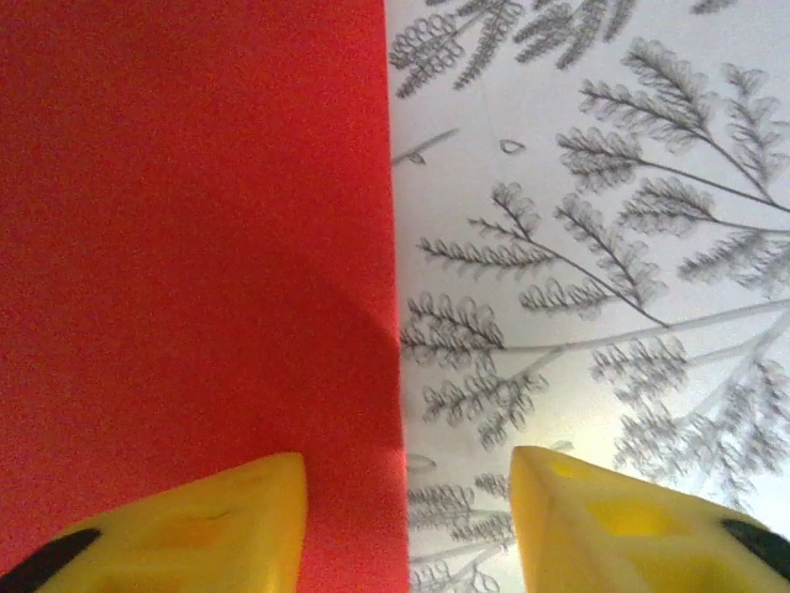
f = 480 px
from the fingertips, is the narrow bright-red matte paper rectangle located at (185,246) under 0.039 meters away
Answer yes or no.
No.
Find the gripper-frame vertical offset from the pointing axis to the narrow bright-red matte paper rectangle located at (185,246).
Up: 0.042 meters.
